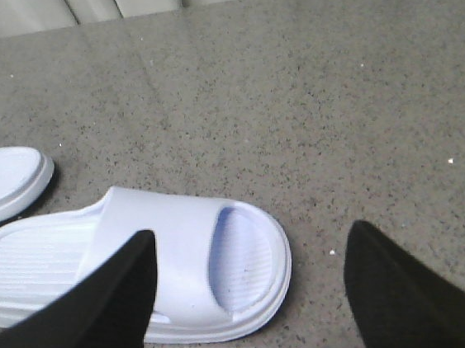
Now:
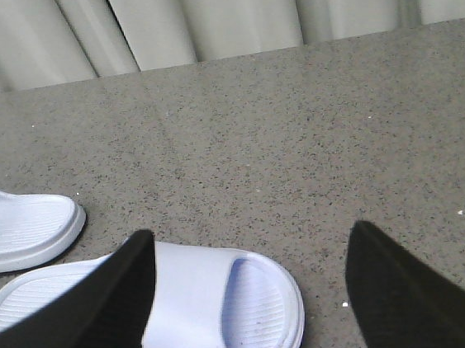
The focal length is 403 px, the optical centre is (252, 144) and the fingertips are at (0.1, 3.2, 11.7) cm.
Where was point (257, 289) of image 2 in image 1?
[244, 237]
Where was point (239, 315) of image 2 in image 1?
[226, 263]
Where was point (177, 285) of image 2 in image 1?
[163, 234]
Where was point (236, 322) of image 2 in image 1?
[223, 269]
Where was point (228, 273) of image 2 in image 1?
[215, 222]
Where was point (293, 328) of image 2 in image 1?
[280, 275]
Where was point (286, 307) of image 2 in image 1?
[274, 254]
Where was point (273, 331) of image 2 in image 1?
[260, 279]
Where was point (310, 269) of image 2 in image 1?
[298, 217]
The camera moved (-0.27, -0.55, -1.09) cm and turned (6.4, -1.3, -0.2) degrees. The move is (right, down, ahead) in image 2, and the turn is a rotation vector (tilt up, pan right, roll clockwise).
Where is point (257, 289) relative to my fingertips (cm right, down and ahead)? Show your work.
Match in image 1: (244, 237)
Lens distortion: small
Without the rotation = (244, 237) rotated by (-6.4, 1.3, 0.2) degrees = (253, 286)
Shift in x = 253 − 257 = -4 px, too small to triangulate
Estimated depth ≈ 28.2 cm
Right of the camera ≈ 0.3 cm
Down from the camera ≈ 10.0 cm
Offset = (right, down, depth) − fingertips = (0.3, 10.0, 28.2) − (0.1, 3.2, 11.7) = (0.2, 6.8, 16.5) cm
Between the fingers? no
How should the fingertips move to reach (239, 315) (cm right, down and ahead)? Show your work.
Match in image 1: (226, 263)
Lens distortion: small
Without the rotation = (226, 263) rotated by (-6.4, 1.3, 0.2) degrees = (234, 314)
Shift in x = 234 − 239 = -5 px, too small to triangulate
Estimated depth ≈ 26.8 cm
Right of the camera = (x − centre x) × depth ÷ focal length = (239 − 252) × 26.8 ÷ 403 = -0.9 cm
Down from the camera = (y − centre y) × depth ÷ focal length = (315 − 144) × 26.8 ÷ 403 = 11.4 cm
Offset = (right, down, depth) − fingertips = (-0.9, 11.4, 26.8) − (0.1, 3.2, 11.7) = (-1.0, 8.2, 15.1) cm
Between the fingers? no
